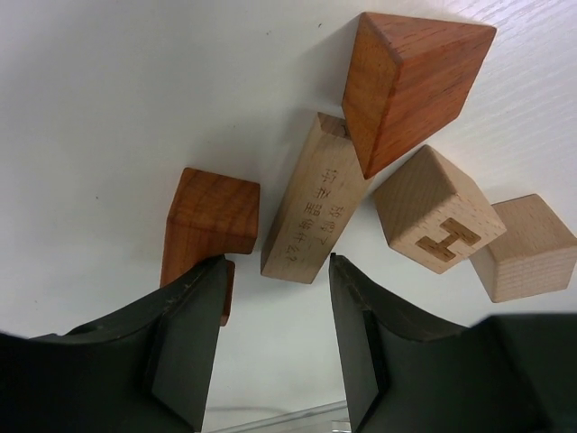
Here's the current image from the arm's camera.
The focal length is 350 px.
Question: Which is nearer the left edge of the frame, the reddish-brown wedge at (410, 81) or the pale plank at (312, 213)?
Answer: the pale plank

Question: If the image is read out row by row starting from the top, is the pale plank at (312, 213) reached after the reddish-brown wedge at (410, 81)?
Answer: yes

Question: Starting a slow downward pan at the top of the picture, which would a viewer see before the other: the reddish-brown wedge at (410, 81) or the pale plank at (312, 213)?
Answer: the reddish-brown wedge

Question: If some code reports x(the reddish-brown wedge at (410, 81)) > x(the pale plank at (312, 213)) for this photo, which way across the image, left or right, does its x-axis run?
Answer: right

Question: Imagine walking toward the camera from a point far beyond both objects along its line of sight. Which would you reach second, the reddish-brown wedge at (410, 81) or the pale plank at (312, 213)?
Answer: the reddish-brown wedge

